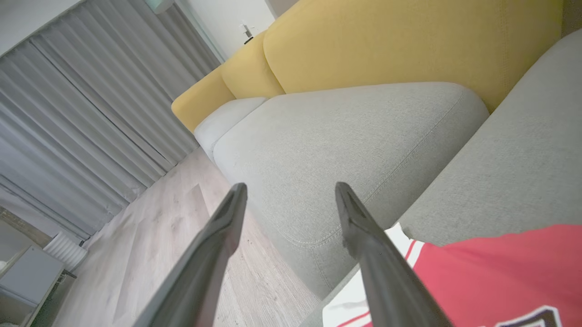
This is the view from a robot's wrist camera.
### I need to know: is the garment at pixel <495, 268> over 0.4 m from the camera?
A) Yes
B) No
B

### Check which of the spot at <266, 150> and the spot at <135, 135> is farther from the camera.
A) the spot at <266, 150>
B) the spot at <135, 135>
B

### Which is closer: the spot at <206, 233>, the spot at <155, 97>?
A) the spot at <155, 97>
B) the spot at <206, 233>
B

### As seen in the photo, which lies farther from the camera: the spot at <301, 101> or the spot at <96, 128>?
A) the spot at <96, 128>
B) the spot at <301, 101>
A

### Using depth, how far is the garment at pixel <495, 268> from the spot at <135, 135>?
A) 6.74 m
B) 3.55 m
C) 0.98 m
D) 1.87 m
B

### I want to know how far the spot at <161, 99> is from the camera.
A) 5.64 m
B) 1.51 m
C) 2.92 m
C

